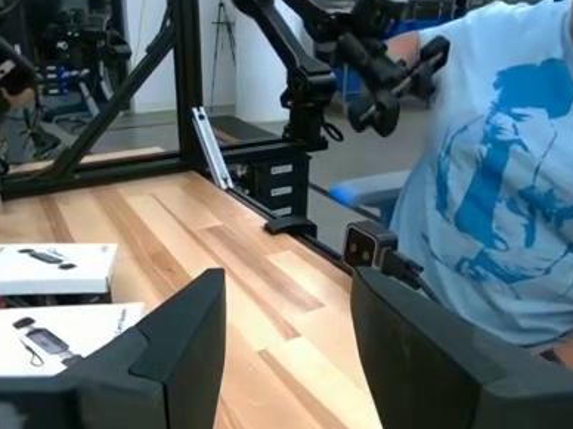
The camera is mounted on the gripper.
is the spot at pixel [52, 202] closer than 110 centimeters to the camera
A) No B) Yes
B
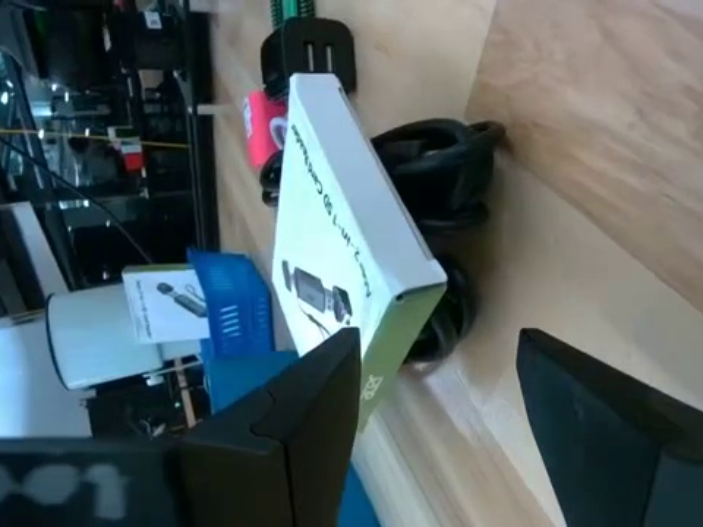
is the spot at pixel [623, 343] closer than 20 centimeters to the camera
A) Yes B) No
A
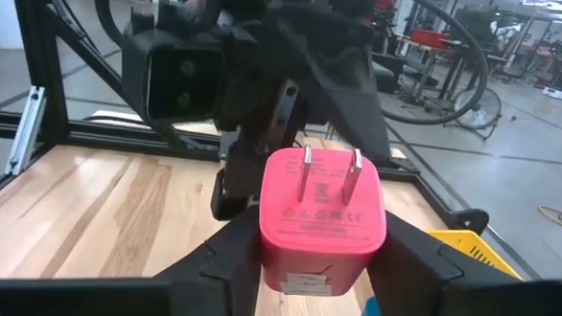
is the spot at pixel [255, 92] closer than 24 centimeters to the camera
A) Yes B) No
A
